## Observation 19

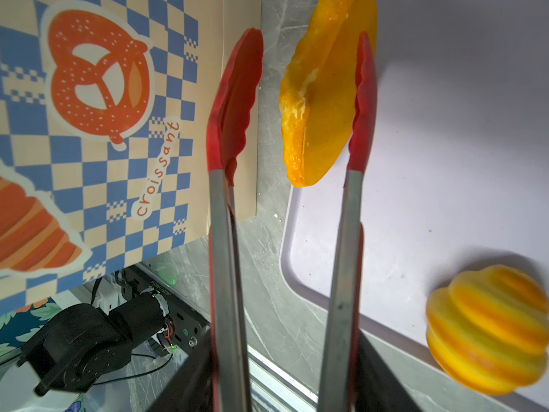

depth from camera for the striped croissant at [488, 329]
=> 0.153 m
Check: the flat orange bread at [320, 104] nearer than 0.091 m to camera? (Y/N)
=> N
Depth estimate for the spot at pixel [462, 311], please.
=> 0.164 m
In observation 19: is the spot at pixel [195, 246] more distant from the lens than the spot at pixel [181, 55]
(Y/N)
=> Y
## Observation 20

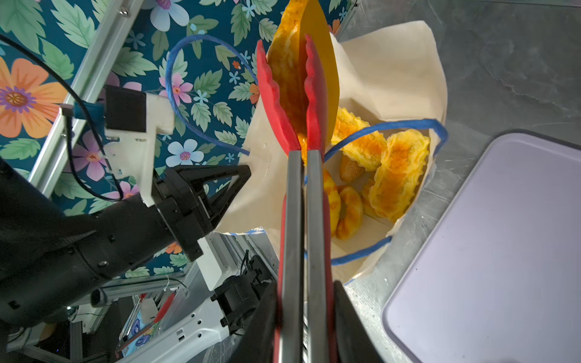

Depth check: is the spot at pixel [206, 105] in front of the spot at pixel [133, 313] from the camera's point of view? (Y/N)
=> Y
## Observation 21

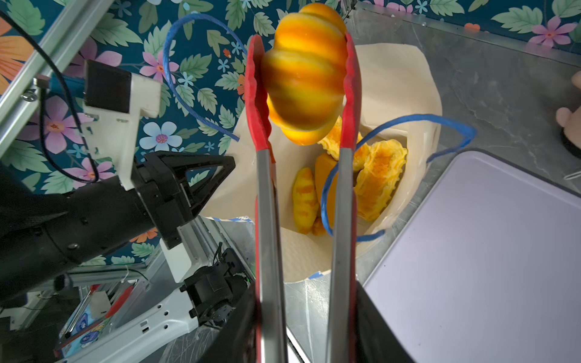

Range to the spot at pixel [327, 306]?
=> 0.412 m
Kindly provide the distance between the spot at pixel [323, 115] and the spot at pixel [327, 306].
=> 0.408 m
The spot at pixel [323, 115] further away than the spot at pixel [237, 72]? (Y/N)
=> N
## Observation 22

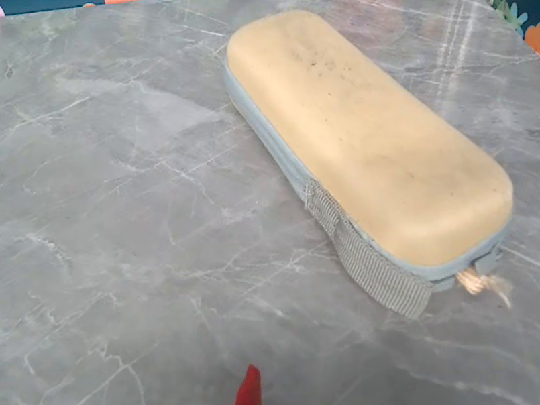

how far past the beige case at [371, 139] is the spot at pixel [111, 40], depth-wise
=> 0.143 m
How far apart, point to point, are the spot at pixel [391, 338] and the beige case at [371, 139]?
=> 0.080 m
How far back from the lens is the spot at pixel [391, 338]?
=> 0.189 m
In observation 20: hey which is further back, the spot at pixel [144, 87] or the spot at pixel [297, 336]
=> the spot at pixel [144, 87]
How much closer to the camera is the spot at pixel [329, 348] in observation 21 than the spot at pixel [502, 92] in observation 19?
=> 0.094 m
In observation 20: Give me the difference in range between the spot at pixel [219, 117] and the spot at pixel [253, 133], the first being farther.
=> 0.283 m
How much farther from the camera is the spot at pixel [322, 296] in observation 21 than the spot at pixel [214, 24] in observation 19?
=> 0.252 m
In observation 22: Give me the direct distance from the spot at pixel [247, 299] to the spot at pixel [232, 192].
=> 0.063 m
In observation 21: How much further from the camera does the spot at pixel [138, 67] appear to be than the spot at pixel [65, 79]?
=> 0.056 m
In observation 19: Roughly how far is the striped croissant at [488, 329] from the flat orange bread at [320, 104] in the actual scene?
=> 0.175 m
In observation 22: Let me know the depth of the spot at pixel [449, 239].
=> 0.174 m
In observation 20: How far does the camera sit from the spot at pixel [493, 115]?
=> 0.351 m
